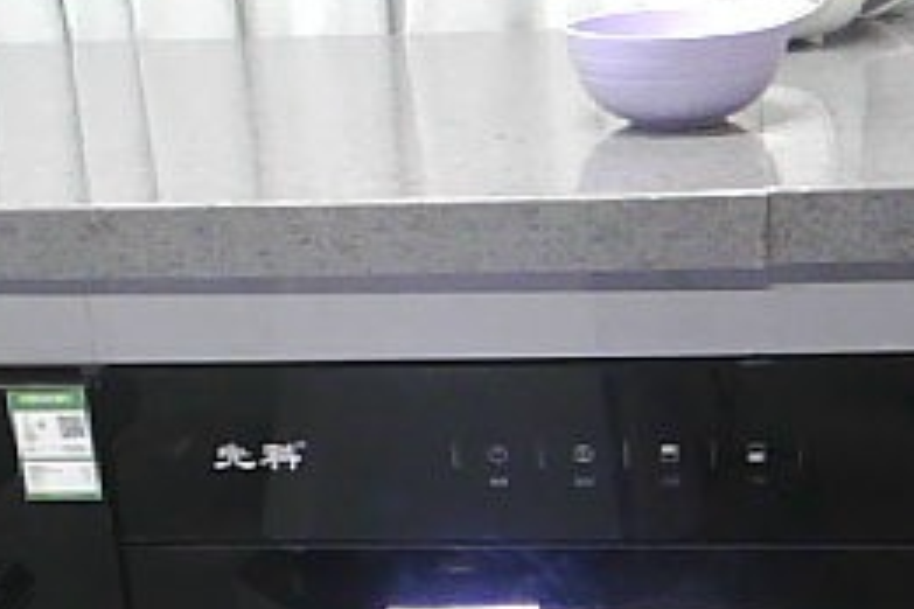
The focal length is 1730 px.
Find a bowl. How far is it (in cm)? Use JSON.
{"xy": [663, 68], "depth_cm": 98.1}
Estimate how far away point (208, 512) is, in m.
0.99
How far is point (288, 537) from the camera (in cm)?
99.5
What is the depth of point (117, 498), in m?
1.00
